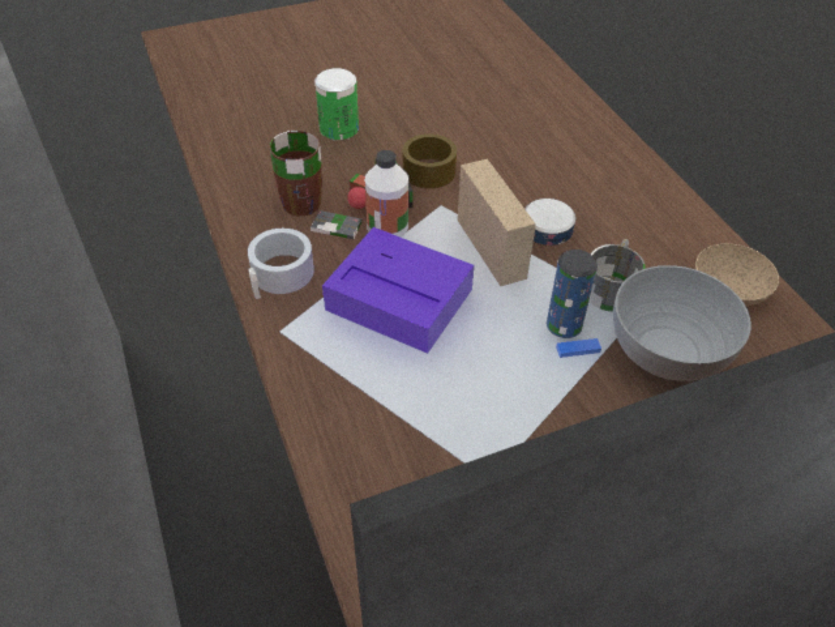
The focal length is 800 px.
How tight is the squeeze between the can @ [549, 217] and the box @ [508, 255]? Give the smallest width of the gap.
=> roughly 1.7 in
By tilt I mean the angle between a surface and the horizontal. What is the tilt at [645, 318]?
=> roughly 41 deg
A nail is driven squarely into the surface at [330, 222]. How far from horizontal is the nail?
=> roughly 90 deg
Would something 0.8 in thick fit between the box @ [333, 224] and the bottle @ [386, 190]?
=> no
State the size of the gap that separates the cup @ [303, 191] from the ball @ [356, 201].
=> roughly 1.7 in
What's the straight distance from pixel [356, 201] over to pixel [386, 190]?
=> roughly 4.7 in
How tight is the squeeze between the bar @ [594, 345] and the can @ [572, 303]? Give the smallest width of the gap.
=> roughly 0.4 in
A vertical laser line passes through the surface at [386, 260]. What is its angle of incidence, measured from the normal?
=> roughly 1 deg
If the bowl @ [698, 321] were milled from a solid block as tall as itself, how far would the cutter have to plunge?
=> roughly 3.2 in
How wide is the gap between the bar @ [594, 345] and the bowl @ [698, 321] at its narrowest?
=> roughly 1.2 in
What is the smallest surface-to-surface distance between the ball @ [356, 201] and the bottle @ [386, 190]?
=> roughly 0.9 in
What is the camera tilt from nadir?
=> roughly 42 deg
